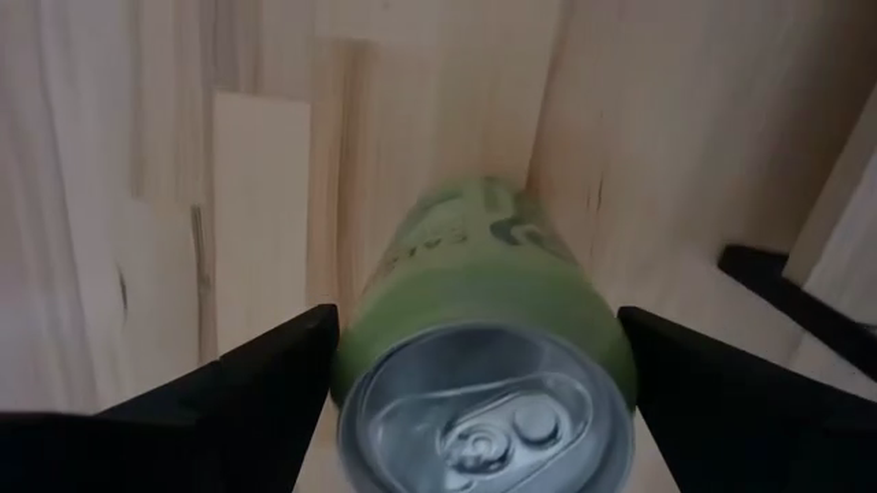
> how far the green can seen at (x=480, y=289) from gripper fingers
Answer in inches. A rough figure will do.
1 inch
